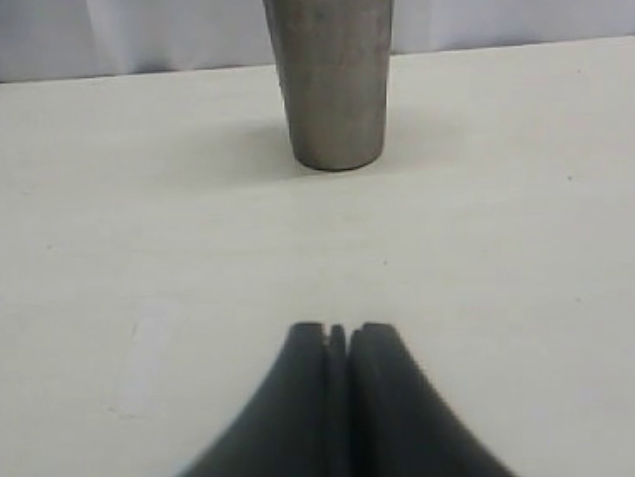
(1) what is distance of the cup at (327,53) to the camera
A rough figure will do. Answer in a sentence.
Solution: The cup at (327,53) has a depth from the camera of 47cm.
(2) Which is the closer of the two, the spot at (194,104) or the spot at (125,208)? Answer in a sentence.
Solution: Of the two, the spot at (194,104) and the spot at (125,208), the one nearest the camera is the spot at (125,208).
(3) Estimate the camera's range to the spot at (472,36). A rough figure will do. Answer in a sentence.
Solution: The depth of the spot at (472,36) is 67cm.
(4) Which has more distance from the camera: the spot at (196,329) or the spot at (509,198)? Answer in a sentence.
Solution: Ranking the spot at (509,198) and the spot at (196,329) by depth, the farther comes out as the spot at (509,198).
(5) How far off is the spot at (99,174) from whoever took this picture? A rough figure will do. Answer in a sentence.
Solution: The spot at (99,174) has a depth from the camera of 54cm.
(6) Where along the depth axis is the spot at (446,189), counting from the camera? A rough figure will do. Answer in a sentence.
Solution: Seen from the camera, the spot at (446,189) lies at a depth of 50cm.
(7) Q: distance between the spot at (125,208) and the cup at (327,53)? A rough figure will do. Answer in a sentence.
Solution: The spot at (125,208) and the cup at (327,53) sit about 15cm from each other.
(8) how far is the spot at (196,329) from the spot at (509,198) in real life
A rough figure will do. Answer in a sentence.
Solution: The spot at (509,198) and the spot at (196,329) sit about 20cm from each other.
